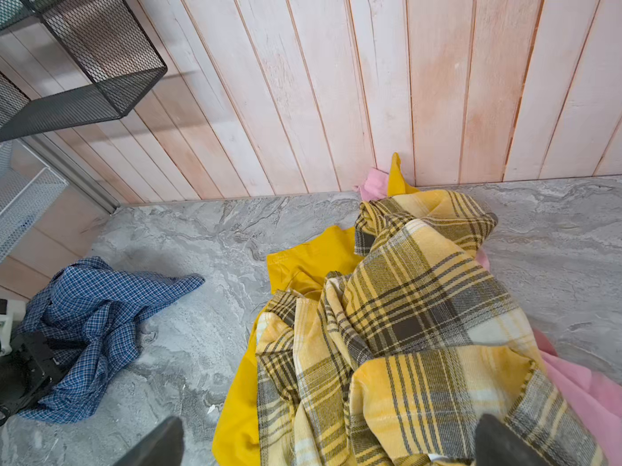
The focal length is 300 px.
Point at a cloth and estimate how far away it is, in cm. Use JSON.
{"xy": [94, 303], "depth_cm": 48.3}
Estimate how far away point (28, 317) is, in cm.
46.8
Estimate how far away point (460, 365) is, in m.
0.23
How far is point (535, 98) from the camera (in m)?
0.39
